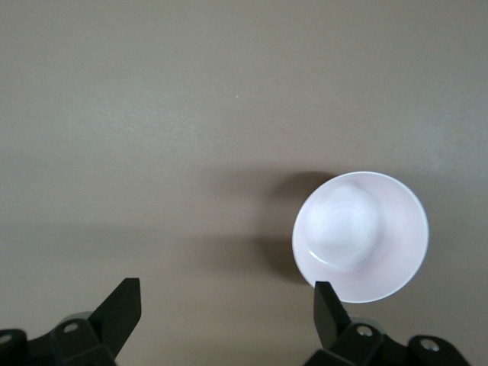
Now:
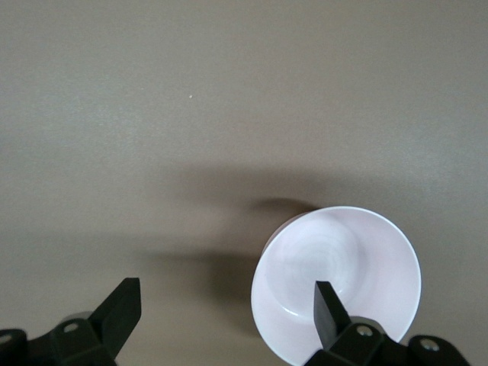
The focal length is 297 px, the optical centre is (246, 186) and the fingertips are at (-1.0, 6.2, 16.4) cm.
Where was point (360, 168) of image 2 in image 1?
[375, 144]
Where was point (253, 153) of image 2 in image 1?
[287, 137]
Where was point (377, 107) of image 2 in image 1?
[387, 92]
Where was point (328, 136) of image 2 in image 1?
[347, 119]
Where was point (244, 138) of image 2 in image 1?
[280, 125]
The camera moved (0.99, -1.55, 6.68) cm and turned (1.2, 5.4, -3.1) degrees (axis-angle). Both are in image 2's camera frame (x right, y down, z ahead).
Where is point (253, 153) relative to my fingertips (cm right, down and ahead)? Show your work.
In image 1: (287, 137)
Lens distortion: small
Corrected for the turn = (287, 137) rotated by (-1.2, -5.4, 3.1) degrees = (261, 145)
Shift in x = 261 - 253 = 8 px, too small to triangulate
Estimated depth: about 23.2 cm
Right of the camera = (x - centre x) * depth / focal length = (253 - 246) * 23.2 / 297 = 0.5 cm
Down from the camera = (y - centre y) * depth / focal length = (153 - 186) * 23.2 / 297 = -2.6 cm
From the fingertips = (right, down, depth) - fingertips = (0.5, -2.6, 23.2) - (-1.0, 6.2, 16.4) = (1.5, -8.8, 6.8) cm
If I closed now, would that point be between the fingertips? no
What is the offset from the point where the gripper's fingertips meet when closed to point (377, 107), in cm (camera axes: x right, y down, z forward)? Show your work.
In image 1: (387, 92)
Lens distortion: small
Corrected for the turn = (387, 92) rotated by (-1.2, -5.4, 3.1) degrees = (358, 109)
Shift in x = 358 - 377 = -19 px
Pixels from centre = 358 - 246 = 112 px
Depth = (focal length * move right - pixels from centre * move ahead) / shift = (297 * 0.99 - 112 * 6.68) / (-19) = (294.03 - 748.16) / (-19) = -454.13 / (-19) = 23.9 cm
Right of the camera: about 10.7 cm
Down from the camera: about -6.4 cm
From the fingertips = (right, down, depth) - fingertips = (10.7, -6.4, 23.9) - (-1.0, 6.2, 16.4) = (11.7, -12.6, 7.5) cm
If I closed now, would that point be between the fingertips? no
